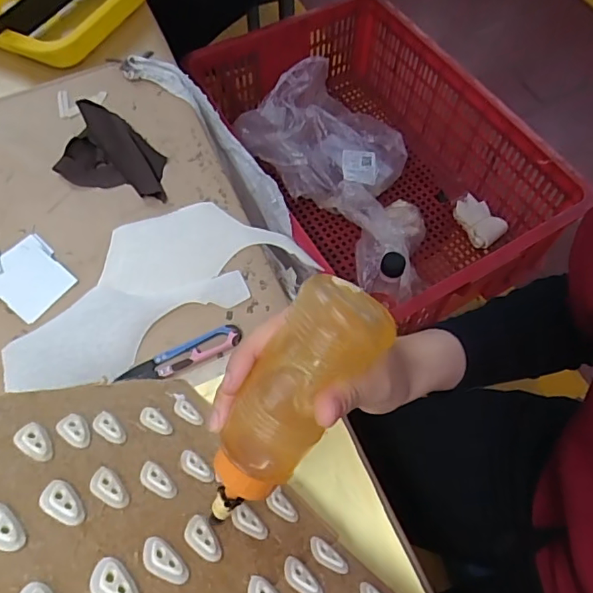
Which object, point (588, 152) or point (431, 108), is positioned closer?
point (431, 108)

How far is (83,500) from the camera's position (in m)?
0.24

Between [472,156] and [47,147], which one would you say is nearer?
[47,147]

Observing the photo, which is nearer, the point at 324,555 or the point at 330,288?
the point at 330,288

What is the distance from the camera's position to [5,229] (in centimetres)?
45.1

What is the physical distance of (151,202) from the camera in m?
0.46

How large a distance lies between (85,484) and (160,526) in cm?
4.3

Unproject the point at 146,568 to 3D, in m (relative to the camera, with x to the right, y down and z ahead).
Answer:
(-0.067, 0.121, 0.228)

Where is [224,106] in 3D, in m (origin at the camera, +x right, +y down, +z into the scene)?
(-0.142, -0.377, 0.988)

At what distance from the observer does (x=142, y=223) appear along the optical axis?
452 mm

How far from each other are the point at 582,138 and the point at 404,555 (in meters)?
1.56

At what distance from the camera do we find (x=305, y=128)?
821mm

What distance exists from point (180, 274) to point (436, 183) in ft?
2.21

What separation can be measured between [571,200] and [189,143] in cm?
57.3

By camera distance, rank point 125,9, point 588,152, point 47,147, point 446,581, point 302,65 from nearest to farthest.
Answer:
1. point 47,147
2. point 446,581
3. point 125,9
4. point 302,65
5. point 588,152

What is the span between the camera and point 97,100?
1.701 feet

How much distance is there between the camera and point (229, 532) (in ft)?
0.89

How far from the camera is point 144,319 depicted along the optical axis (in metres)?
0.41

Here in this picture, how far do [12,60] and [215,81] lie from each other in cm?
40.0

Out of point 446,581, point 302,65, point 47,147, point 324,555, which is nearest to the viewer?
point 324,555

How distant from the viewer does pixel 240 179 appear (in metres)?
0.64

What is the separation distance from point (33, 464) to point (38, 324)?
0.19 m

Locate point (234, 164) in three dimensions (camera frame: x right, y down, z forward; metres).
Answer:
(-0.077, -0.164, 0.626)
